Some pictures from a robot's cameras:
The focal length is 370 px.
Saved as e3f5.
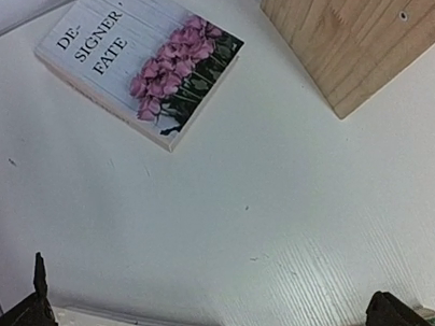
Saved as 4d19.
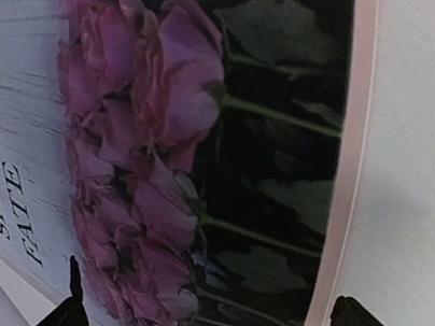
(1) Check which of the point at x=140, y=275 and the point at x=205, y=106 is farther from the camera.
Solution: the point at x=140, y=275
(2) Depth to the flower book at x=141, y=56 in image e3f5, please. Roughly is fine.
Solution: 419 millimetres
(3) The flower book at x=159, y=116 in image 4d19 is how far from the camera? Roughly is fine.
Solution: 80 millimetres
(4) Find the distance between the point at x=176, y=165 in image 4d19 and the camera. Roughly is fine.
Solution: 82 millimetres
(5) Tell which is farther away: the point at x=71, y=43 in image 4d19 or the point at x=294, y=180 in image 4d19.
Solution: the point at x=71, y=43 in image 4d19
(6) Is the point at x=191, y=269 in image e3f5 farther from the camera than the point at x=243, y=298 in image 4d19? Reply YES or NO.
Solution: YES
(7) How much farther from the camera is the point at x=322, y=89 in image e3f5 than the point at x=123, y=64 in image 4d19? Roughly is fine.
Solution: 383 millimetres
